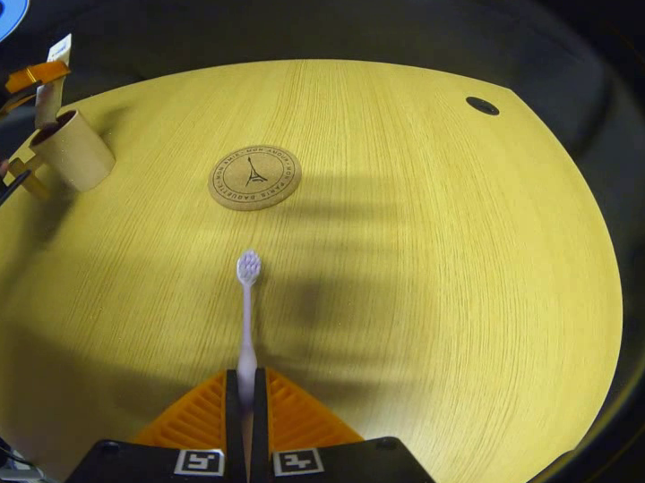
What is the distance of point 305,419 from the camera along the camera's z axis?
0.094 meters

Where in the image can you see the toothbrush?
(245,322)

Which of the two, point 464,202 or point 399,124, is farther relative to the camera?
point 399,124

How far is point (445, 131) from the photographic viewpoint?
313 mm

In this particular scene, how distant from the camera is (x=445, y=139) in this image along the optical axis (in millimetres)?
304

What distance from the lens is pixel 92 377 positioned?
157mm

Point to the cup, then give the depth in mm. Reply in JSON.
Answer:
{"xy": [73, 152], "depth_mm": 223}

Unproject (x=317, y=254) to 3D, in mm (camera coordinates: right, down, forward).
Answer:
(-4, 11, 225)

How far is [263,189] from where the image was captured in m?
0.258

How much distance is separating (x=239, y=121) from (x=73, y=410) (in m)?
0.412

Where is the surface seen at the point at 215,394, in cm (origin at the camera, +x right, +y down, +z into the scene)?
(-4.3, 7.9, 10.6)

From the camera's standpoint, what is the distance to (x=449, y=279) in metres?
0.213

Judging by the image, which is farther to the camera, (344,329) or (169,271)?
(169,271)

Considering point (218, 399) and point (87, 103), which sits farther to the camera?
point (87, 103)

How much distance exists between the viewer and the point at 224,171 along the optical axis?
272 mm

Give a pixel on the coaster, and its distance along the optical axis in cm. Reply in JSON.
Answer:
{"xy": [255, 176], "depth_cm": 26.7}

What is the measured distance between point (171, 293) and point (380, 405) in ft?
0.615

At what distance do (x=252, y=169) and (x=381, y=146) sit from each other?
0.142 meters

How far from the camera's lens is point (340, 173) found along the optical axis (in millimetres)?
272

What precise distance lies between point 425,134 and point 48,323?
0.478m

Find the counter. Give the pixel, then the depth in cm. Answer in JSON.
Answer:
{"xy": [421, 278], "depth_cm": 21.4}
